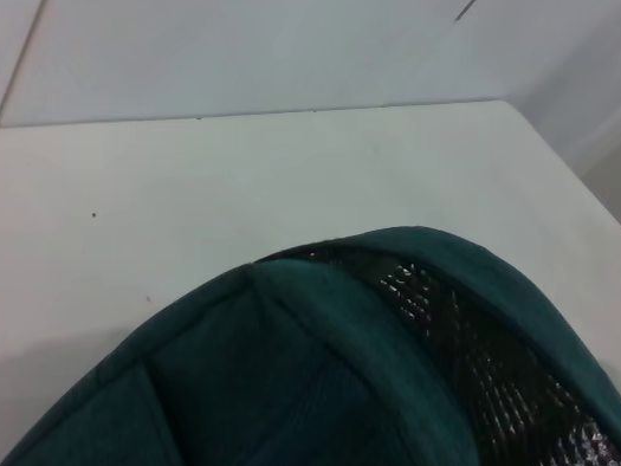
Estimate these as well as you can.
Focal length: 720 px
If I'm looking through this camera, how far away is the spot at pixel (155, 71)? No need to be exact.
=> I'd say 44 cm.
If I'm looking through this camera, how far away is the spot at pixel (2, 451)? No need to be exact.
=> I'd say 30 cm.
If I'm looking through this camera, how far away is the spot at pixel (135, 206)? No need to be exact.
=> I'd say 43 cm.
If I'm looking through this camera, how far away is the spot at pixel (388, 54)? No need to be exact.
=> I'd say 60 cm.
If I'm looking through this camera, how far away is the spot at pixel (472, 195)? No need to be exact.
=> I'd say 69 cm.
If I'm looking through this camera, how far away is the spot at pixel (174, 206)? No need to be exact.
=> I'd say 45 cm.
